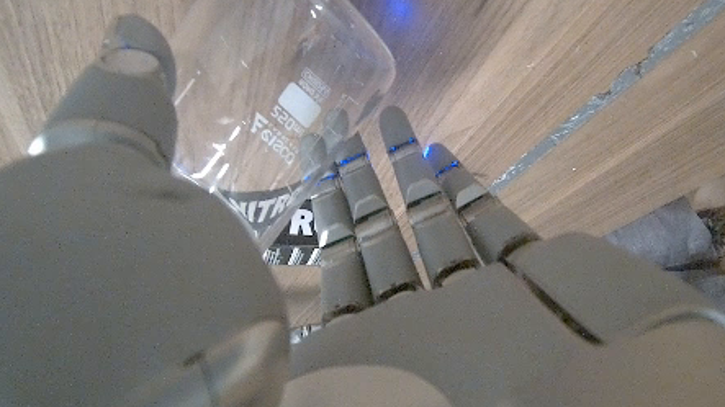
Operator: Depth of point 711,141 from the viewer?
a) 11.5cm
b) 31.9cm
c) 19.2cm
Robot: b) 31.9cm
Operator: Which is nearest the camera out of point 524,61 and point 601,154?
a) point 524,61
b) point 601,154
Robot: a) point 524,61
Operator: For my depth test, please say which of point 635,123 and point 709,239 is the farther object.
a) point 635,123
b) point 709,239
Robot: b) point 709,239
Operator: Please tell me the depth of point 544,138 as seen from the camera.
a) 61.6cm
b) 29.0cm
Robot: b) 29.0cm
